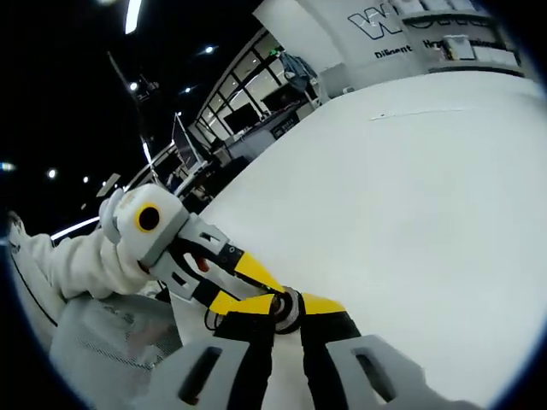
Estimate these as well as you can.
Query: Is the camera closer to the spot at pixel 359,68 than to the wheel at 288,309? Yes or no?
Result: no
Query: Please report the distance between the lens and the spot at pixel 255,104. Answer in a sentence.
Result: The picture puts the spot at pixel 255,104 at a depth of 369cm.
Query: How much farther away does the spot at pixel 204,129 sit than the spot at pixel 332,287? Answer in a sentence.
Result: The front-to-back separation from the spot at pixel 332,287 back to the spot at pixel 204,129 is 464cm.
